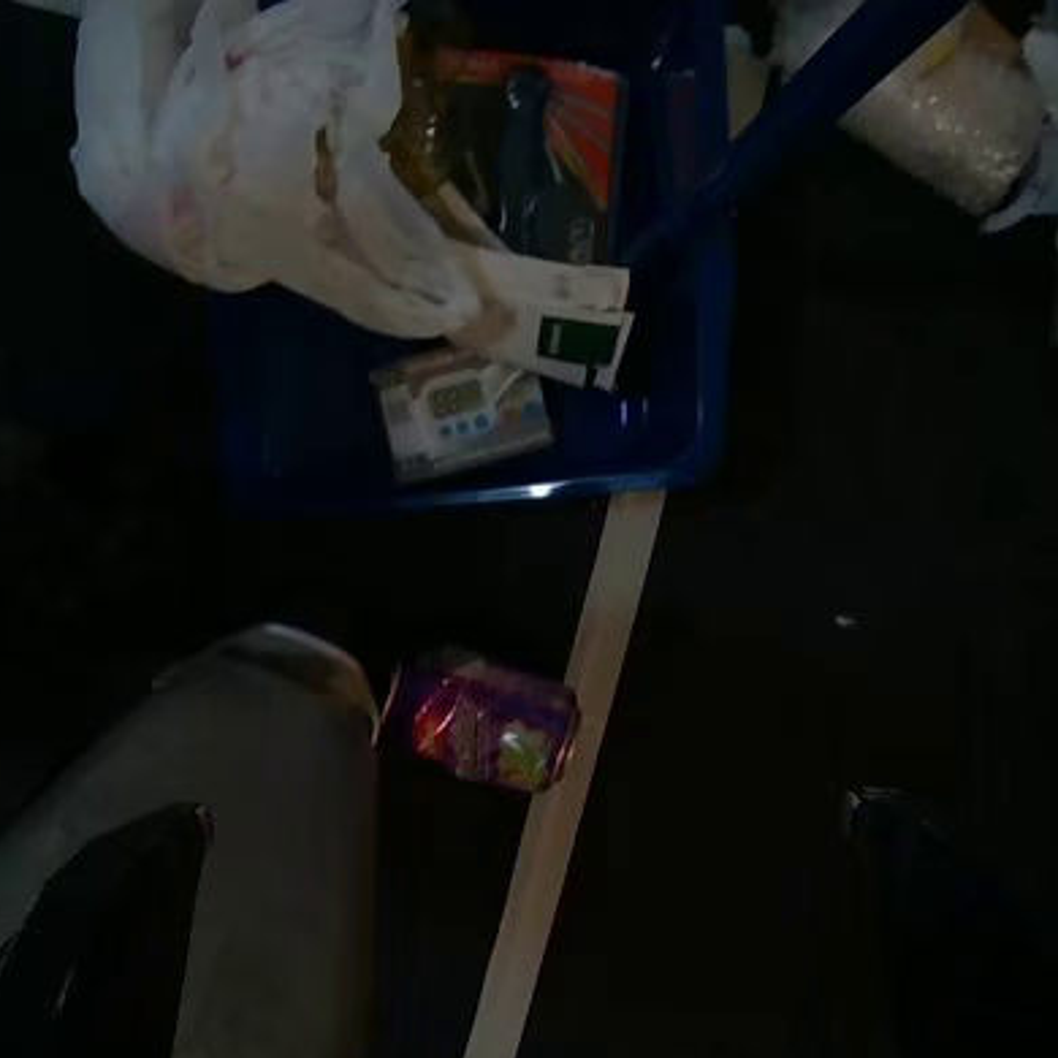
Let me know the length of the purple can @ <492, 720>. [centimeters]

10.3

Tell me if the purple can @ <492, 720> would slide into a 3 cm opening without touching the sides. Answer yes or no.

no

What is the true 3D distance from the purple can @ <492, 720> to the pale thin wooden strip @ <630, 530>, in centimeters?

14.1

